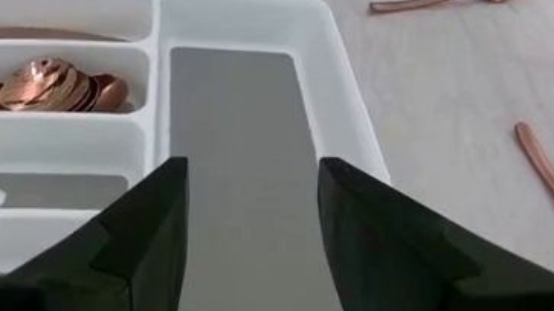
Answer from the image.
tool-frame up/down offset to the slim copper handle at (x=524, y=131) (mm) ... 94 down
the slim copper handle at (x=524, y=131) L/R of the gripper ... right
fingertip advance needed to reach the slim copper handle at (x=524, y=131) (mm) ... 219
